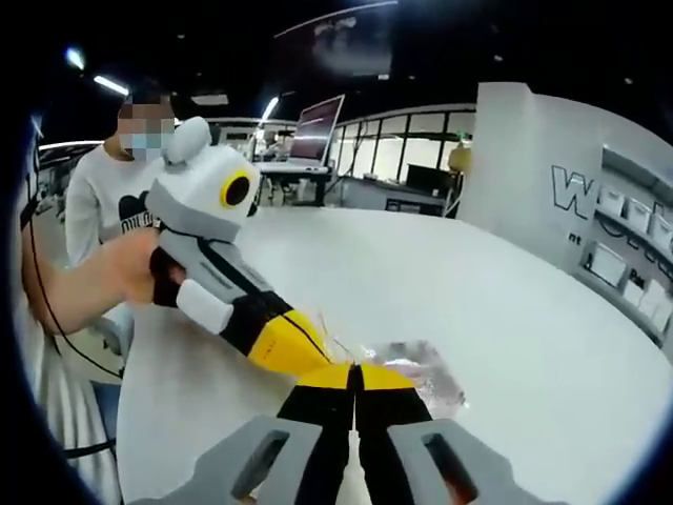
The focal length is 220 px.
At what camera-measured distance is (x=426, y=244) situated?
53.7cm

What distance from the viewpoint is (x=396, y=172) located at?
435.7 cm

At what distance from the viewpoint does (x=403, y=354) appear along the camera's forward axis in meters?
0.195

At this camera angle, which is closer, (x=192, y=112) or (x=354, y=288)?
(x=354, y=288)

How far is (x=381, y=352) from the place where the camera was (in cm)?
19.4

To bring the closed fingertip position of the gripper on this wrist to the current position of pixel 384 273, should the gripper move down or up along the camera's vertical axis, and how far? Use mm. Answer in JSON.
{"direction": "up", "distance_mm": 36}

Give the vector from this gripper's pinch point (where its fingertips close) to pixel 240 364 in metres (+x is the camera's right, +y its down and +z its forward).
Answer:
(-0.100, 0.029, 0.023)

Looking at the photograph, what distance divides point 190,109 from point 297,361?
6425 millimetres

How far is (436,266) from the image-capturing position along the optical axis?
41.0 cm

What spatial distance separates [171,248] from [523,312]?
1.472 ft

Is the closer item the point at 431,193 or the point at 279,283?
the point at 279,283

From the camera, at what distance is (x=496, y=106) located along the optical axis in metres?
1.787

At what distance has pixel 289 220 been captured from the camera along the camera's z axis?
538 mm

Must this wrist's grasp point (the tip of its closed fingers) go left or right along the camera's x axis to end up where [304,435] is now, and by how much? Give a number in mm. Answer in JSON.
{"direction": "left", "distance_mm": 24}

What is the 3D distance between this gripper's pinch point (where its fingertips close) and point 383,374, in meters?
0.033

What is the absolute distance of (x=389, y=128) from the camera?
434.9 cm

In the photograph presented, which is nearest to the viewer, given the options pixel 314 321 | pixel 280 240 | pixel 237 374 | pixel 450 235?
pixel 237 374

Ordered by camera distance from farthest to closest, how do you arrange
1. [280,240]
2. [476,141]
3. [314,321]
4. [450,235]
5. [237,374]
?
[476,141], [450,235], [280,240], [314,321], [237,374]

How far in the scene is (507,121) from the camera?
175.7 centimetres

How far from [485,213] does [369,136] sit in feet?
12.408

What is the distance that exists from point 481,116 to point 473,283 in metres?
2.884

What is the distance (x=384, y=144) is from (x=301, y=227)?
16.035 ft

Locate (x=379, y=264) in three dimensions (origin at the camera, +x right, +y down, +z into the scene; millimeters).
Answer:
(50, 6, 378)

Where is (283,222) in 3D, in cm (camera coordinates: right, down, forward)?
(-16.1, -9.3, 51.5)

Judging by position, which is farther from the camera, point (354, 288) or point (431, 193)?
point (431, 193)

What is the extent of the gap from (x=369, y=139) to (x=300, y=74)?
2428 mm

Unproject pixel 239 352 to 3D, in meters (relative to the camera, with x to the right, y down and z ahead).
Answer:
(-0.094, 0.079, 0.161)
